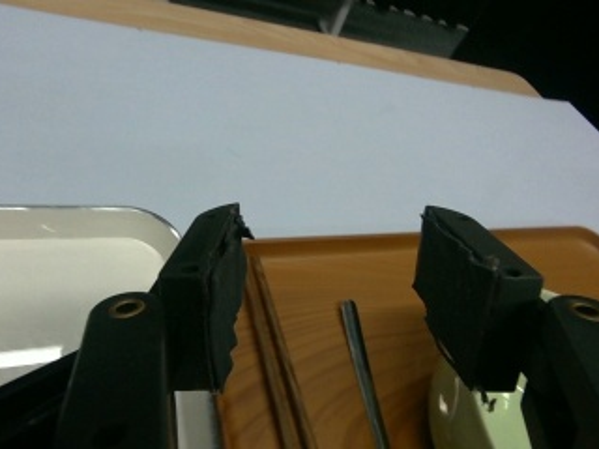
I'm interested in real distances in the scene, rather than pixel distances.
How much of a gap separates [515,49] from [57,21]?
135.4 centimetres

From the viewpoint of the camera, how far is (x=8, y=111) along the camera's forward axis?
0.799 ft

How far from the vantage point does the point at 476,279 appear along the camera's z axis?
8.0 cm

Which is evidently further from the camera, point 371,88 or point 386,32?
point 386,32

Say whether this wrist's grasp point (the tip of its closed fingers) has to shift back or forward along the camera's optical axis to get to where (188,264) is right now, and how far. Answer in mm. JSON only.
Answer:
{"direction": "back", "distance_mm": 37}

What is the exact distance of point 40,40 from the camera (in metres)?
0.292

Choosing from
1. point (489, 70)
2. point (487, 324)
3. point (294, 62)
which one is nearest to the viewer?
point (487, 324)

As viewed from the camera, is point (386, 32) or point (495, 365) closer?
point (495, 365)

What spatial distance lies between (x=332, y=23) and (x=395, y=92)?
5.011 ft

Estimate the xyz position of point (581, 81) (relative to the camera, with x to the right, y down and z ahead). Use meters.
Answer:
(0.737, -0.375, 1.065)

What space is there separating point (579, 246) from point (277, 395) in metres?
0.325

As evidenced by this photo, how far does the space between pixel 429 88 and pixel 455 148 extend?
0.104m

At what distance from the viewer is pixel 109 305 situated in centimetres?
7.0

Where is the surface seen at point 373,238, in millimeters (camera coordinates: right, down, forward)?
(49, 9, 270)

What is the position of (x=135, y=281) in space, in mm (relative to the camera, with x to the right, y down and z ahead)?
(-84, 29, 207)

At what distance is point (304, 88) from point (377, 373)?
26.0cm

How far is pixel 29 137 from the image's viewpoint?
9.34 inches

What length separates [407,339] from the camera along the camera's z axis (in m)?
0.240

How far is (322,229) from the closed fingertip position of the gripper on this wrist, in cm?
16.3

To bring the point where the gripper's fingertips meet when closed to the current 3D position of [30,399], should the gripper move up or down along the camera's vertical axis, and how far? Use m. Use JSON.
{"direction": "down", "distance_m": 0.020}

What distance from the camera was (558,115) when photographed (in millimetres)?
562

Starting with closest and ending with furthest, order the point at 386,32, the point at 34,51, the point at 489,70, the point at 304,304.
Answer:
1. the point at 304,304
2. the point at 34,51
3. the point at 489,70
4. the point at 386,32

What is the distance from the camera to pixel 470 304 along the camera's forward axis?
8.1 centimetres

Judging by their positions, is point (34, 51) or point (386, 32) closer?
point (34, 51)

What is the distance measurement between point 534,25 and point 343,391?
1.397 m

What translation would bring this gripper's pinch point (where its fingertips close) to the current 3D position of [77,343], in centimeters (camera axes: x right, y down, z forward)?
(-10.8, 4.6, 6.7)

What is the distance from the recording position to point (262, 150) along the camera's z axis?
0.303m
